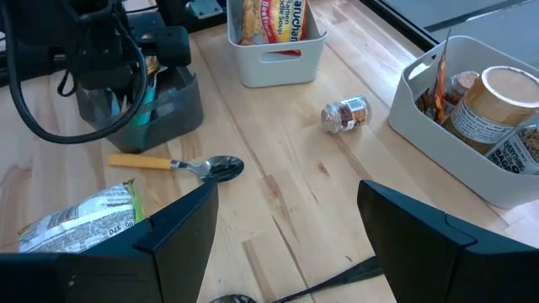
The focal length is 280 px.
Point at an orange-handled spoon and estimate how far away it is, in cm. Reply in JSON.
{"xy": [182, 165], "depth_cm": 35.0}
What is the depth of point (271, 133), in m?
0.382
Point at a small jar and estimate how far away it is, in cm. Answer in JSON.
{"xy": [345, 114], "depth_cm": 35.1}
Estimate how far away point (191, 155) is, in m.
0.366
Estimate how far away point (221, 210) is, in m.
0.321
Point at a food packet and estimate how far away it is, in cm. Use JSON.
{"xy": [80, 220], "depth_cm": 26.6}
